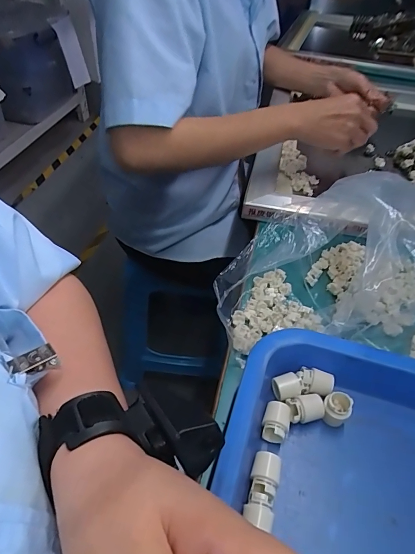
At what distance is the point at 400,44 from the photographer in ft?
3.65

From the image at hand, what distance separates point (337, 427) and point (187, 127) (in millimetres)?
358

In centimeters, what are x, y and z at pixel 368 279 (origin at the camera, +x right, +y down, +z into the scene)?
(13.9, 0.3, 31.4)

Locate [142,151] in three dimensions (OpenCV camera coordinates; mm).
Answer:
(-80, -155, 448)

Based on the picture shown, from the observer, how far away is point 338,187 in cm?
40.0

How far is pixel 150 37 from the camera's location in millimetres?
412

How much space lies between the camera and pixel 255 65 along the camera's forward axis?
0.58 meters

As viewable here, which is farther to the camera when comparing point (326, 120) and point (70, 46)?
point (70, 46)

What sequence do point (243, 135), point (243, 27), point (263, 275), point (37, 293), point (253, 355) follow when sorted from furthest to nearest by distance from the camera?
point (243, 27), point (243, 135), point (263, 275), point (253, 355), point (37, 293)

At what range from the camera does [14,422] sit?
0.17m

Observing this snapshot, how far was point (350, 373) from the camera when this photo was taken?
314 mm

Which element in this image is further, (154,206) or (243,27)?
(154,206)

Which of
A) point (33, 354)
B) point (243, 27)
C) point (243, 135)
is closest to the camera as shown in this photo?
point (33, 354)

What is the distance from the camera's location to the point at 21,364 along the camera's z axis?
0.634 feet

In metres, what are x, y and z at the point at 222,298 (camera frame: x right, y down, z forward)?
(0.015, 0.022, 0.378)

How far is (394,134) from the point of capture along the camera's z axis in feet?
2.75

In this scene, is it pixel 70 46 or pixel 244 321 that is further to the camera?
pixel 70 46

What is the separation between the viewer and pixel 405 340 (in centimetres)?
36.5

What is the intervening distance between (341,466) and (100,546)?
0.22m

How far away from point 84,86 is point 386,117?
1930 millimetres

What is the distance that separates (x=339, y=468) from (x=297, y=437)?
1.46 inches

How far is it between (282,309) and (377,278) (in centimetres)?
9.8

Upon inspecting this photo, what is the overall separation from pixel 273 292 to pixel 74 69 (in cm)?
227.8
